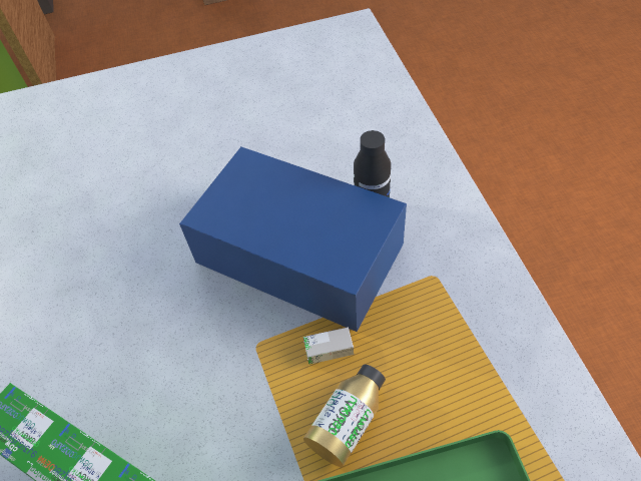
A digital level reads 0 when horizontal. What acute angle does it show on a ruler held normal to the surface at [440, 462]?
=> 90 degrees
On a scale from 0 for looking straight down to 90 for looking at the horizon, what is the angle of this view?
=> 36 degrees
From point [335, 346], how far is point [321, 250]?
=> 4.4 in
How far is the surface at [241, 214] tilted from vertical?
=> 90 degrees
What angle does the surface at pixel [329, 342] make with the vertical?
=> 90 degrees
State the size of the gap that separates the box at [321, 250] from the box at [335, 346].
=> 0.3 in
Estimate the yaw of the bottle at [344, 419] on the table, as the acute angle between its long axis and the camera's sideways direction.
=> 56 degrees
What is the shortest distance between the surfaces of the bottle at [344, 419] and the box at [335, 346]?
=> 1.1 in
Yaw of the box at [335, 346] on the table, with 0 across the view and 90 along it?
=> 12 degrees
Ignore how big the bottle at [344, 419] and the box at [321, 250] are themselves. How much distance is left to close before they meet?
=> 2.2 in
